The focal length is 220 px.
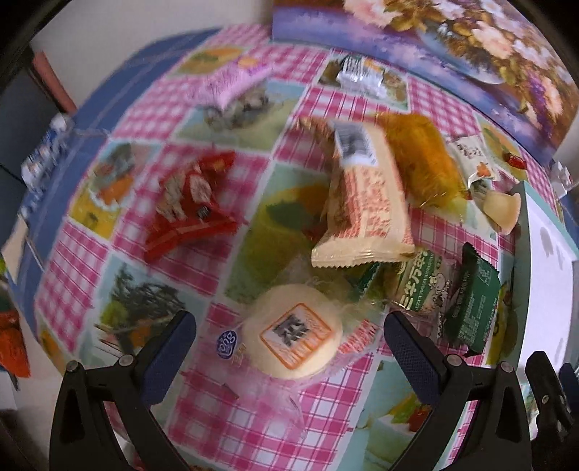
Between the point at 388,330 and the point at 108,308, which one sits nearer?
the point at 388,330

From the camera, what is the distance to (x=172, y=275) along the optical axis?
0.140 m

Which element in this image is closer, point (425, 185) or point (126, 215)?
point (425, 185)

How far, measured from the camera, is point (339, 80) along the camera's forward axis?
8.82 inches

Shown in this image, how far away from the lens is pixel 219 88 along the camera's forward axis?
0.175m

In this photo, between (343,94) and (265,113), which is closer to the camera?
(265,113)

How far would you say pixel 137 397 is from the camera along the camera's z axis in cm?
4.3

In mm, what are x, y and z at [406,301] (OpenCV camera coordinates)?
(73, 33, 120)

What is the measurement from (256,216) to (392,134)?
131 millimetres

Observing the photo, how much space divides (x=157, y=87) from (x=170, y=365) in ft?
1.272

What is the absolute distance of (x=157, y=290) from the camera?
0.135 meters

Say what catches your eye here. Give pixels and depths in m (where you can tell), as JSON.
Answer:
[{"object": "round cake", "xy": [292, 341]}, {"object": "tablecloth", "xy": [326, 406], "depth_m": 0.114}]

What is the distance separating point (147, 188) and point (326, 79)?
0.272 m

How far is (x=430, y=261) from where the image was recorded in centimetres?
12.9

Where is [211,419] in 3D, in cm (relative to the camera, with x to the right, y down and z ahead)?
(-5.0, 11.0, 10.6)

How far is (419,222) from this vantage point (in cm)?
16.6

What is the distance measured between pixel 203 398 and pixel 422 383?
12.5cm

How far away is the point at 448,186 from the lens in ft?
0.429
